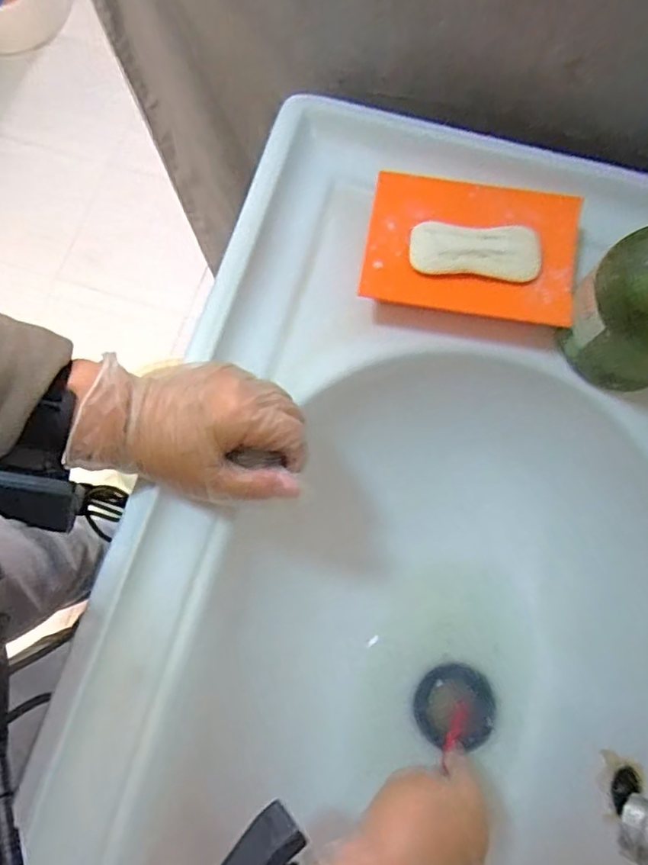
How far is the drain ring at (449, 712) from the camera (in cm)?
47.9
